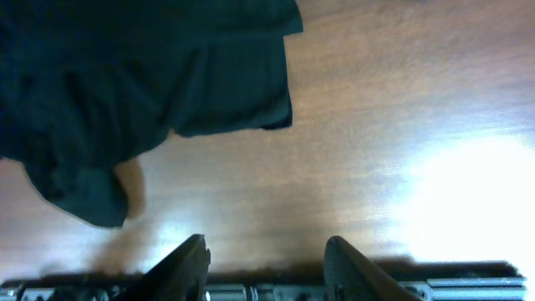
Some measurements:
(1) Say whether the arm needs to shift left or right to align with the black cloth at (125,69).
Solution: left
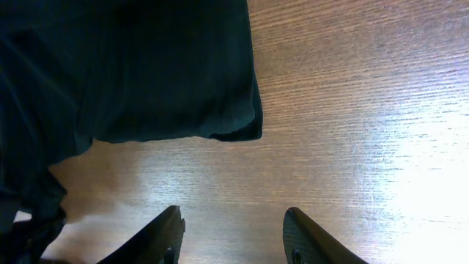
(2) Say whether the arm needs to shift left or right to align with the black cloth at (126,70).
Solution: left
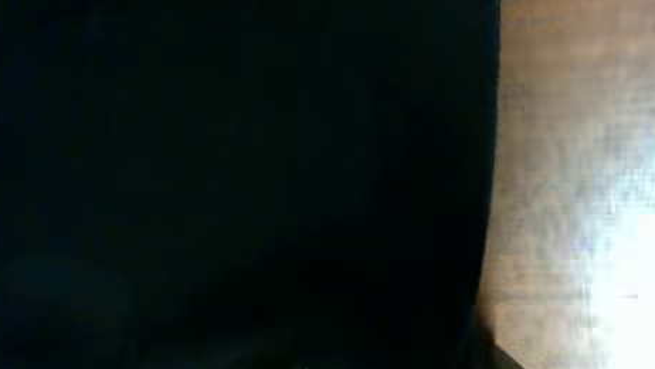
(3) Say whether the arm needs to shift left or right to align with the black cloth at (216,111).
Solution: left
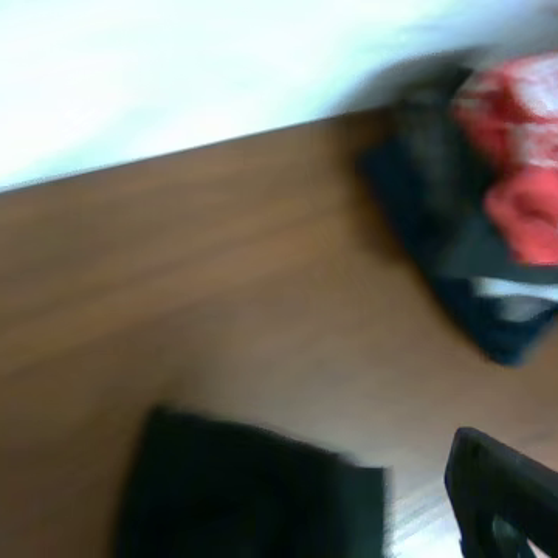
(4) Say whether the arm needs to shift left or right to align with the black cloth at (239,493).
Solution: right
